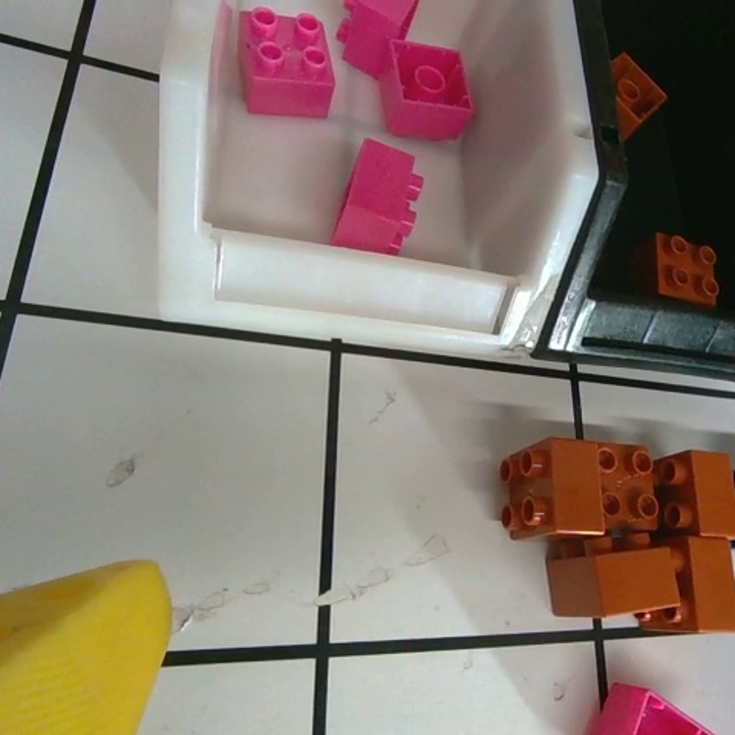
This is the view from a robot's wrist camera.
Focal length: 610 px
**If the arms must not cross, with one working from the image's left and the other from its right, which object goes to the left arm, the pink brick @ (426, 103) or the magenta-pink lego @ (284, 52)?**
the magenta-pink lego

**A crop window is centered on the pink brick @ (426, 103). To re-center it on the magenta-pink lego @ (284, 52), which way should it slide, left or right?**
left

